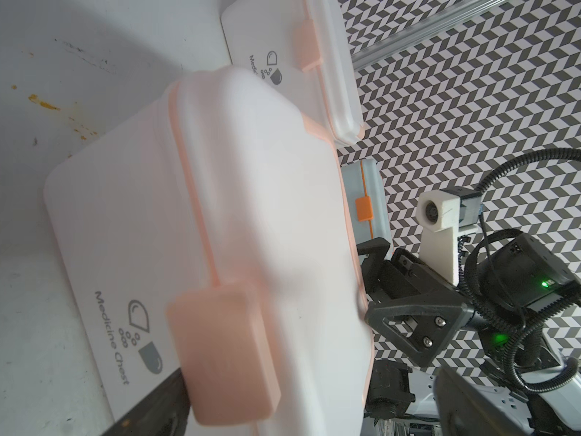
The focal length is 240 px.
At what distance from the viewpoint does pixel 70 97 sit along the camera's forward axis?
190 millimetres

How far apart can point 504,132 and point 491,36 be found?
0.23 m

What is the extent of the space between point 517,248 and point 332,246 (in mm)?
201

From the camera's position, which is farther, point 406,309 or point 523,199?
point 523,199

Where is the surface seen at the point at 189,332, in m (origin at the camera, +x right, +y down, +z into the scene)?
(-0.034, 0.036, 0.080)

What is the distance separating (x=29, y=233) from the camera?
0.15 m

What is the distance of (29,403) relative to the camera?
0.449ft

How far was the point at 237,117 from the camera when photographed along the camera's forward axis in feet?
0.31

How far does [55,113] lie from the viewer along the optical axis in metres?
0.18

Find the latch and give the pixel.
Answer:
(230, 351)

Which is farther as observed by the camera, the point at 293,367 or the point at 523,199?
the point at 523,199

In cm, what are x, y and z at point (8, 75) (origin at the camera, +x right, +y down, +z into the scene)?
(-17.6, -8.3, 16.4)

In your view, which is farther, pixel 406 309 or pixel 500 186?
pixel 500 186

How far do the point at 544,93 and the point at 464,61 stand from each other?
19.5 centimetres

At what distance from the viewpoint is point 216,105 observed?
0.09 metres

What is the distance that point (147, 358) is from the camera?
13.5cm

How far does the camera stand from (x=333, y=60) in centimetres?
32.7

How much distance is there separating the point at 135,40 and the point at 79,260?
8.38 inches
